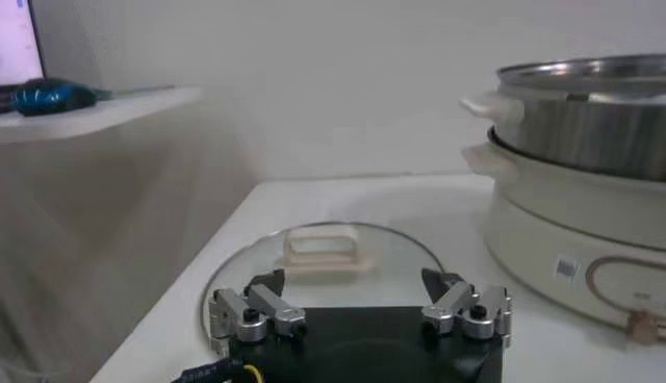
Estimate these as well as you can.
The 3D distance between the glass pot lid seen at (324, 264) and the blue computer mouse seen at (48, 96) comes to 35 centimeters.
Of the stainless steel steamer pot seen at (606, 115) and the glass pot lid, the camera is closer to the stainless steel steamer pot.
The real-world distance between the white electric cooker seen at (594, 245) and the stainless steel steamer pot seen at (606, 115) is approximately 11 centimeters.
